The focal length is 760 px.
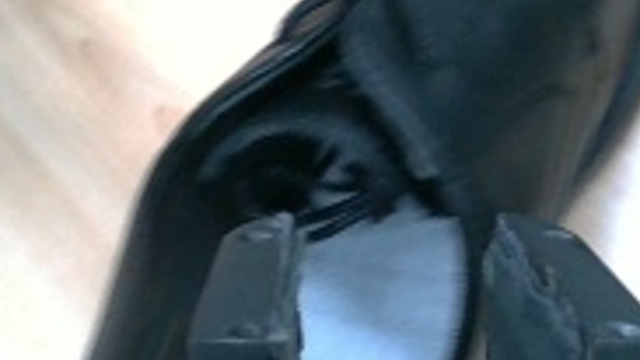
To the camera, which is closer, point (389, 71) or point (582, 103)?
point (389, 71)

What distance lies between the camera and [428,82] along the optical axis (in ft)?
0.425

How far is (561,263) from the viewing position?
86 mm

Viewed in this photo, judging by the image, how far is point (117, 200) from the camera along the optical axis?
28.4 cm

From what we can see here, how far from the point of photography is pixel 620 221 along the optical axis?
8.41 inches

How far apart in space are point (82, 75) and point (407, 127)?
23.5 centimetres

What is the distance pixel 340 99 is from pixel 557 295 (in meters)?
0.058

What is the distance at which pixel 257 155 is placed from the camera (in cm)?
13.9

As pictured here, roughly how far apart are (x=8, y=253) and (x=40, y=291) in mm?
25

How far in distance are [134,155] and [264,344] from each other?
0.231 m

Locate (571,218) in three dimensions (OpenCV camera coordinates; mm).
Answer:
(73, 11, 219)

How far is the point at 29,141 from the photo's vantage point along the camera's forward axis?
31.4cm

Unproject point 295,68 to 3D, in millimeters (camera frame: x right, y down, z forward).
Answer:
(-4, -20, 139)

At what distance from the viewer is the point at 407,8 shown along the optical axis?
0.143m

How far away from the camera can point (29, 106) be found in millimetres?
324

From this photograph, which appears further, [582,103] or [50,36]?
[50,36]

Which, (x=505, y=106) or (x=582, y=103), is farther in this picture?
(x=582, y=103)
